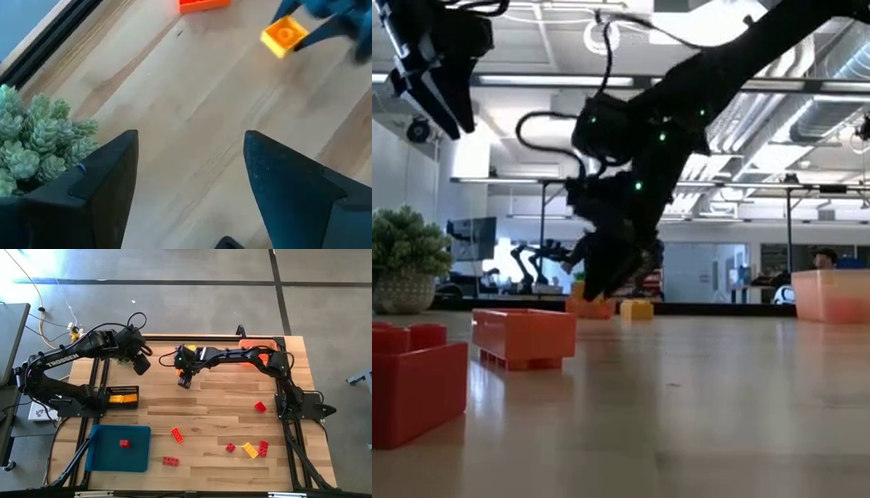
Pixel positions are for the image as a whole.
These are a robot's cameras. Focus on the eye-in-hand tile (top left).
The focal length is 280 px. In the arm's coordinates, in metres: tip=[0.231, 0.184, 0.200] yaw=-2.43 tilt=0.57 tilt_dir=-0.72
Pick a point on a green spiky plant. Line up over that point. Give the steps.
Green spiky plant: pixel (6, 141)
Where the gripper would land: (197, 154)
Offset right in the image: about -0.147 m
Offset up in the image: about 0.008 m
Image right, in the arm's axes = (cos(yaw), sin(yaw)) = (cos(-2.43), sin(-2.43)) = (-0.757, -0.653)
Image up, in the arm's axes = (-sin(yaw), cos(yaw)) = (0.653, -0.757)
Move = offset right * image right + offset up * image up = -0.147 * (-0.757, -0.653) + 0.008 * (0.653, -0.757) = (0.117, 0.090) m
New position = tip + move = (0.231, 0.184) + (0.117, 0.090) = (0.348, 0.274) m
Distance to move = sqrt(0.117^2 + 0.090^2) = 0.148 m
Lined up to begin with (within 0.02 m)? 0.148 >= 0.02, so no
